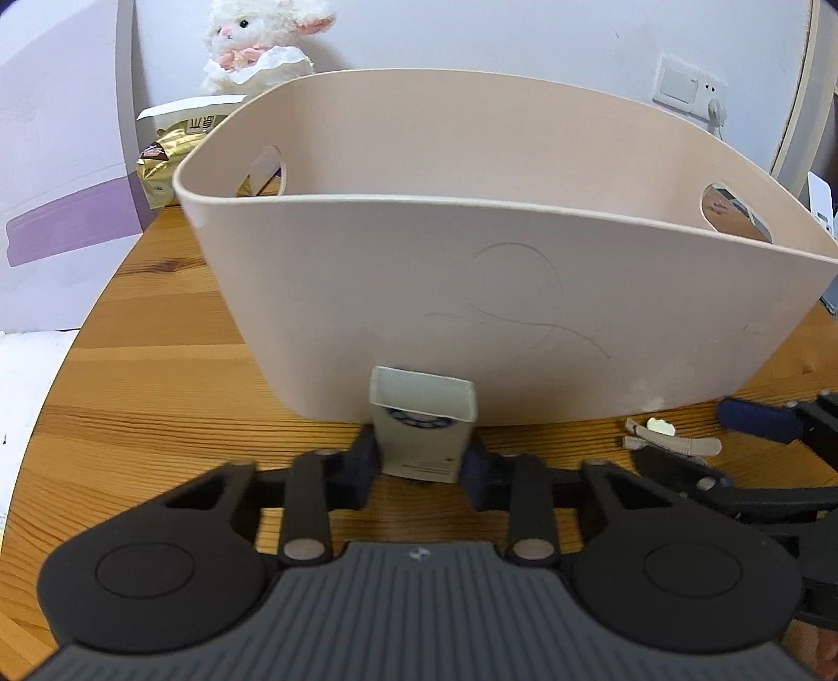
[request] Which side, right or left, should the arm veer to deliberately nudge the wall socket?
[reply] right
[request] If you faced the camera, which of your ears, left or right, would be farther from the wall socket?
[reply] right
